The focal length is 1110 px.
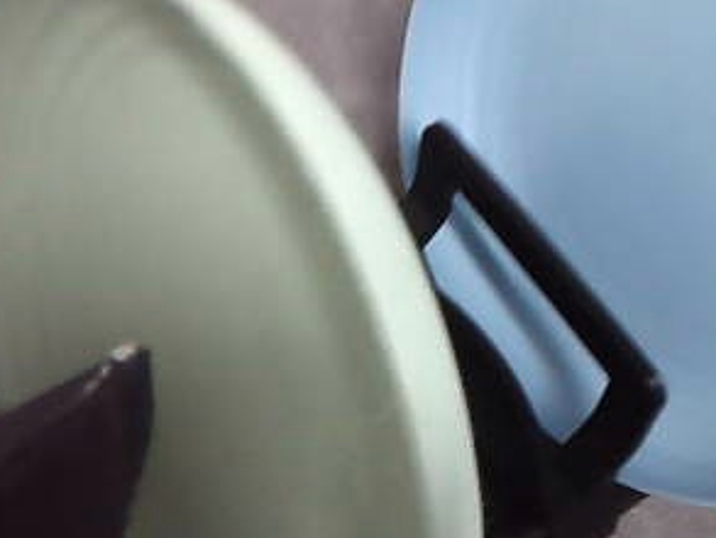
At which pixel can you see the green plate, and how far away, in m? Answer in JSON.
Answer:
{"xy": [184, 328], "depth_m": 0.241}

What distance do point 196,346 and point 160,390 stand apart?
0.018 meters

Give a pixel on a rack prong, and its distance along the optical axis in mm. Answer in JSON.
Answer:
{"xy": [570, 289], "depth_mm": 301}

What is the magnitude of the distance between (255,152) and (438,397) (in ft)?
0.205

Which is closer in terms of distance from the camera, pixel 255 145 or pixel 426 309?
pixel 426 309

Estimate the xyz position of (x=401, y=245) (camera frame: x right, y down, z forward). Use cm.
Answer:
(0.7, -0.4, 18.5)

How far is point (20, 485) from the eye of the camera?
0.092m

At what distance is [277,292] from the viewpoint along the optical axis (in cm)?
21.6

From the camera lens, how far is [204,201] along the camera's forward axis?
0.229m

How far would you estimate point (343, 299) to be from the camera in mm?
190

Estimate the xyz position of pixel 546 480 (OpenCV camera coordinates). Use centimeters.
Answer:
(5.5, 6.1, 32.6)

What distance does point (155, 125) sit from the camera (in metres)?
0.237

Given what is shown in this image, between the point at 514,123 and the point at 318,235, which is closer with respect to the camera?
the point at 318,235

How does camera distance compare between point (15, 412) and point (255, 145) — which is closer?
point (15, 412)

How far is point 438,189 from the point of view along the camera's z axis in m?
0.342

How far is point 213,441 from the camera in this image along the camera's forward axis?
238 mm

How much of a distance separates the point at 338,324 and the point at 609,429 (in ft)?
0.439

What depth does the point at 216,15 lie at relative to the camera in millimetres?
208

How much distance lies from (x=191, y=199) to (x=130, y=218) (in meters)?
0.023
